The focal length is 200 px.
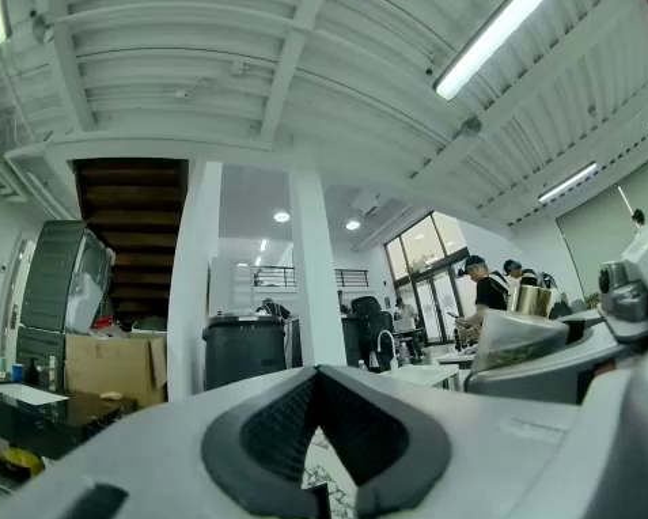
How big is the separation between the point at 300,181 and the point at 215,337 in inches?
51.83

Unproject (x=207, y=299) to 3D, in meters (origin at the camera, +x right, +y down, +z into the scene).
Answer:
(-1.365, 0.464, 2.167)

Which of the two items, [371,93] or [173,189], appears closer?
[371,93]

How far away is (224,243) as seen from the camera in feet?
19.28

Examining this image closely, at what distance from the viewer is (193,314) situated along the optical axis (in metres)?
1.41

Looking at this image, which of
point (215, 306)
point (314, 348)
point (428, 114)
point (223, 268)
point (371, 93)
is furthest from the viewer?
point (223, 268)

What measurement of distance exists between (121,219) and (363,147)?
265.8cm

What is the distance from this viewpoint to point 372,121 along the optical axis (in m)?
1.69

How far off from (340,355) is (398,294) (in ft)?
19.70

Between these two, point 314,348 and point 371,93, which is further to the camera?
point 371,93

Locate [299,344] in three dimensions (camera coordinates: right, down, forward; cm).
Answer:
(-19.9, 71.0, 162.4)

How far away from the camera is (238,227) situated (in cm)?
590.8

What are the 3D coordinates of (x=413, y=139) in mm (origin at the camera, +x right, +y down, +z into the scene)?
(929, -1239, 1891)

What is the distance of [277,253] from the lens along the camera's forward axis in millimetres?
6624

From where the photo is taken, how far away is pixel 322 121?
1656 mm

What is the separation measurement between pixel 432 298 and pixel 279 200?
5.41m

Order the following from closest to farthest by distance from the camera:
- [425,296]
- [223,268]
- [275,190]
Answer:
[223,268], [275,190], [425,296]

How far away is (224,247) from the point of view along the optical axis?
5846 mm

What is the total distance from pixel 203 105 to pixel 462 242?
6343 millimetres

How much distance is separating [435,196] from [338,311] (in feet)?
7.35

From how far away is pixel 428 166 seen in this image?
219.7cm

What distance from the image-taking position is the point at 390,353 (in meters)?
1.77

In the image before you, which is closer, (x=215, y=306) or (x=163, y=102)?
(x=163, y=102)
